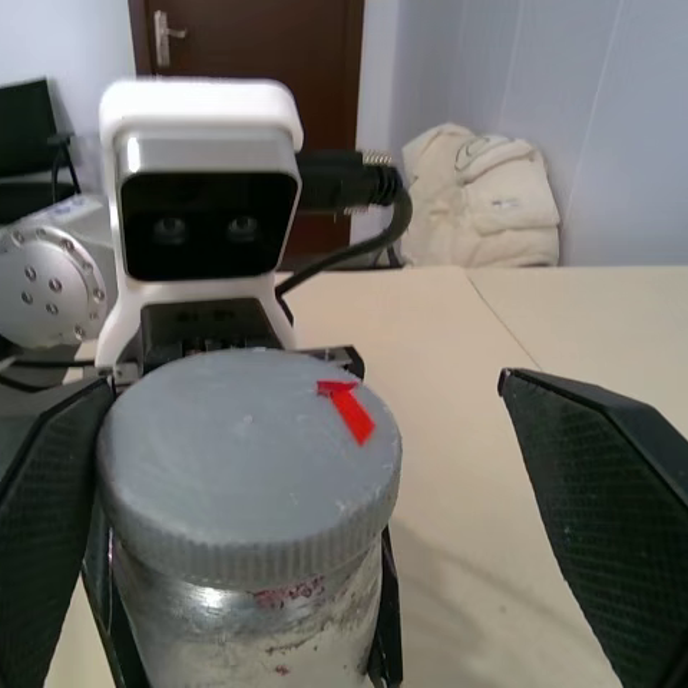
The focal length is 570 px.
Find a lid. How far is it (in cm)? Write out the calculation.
Position in the image: (240, 483)
Endpoints: (99, 470), (399, 470)
Size in the image = 399 − 99 = 300 px
Real size ≈ 4.4 cm
Distance from the camera = focal length × real size / size in the image = 570 × 4.4 / 300 = 8.4 cm
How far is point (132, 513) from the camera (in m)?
0.077
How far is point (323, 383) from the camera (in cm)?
9.6
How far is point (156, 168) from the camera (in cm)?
11.8
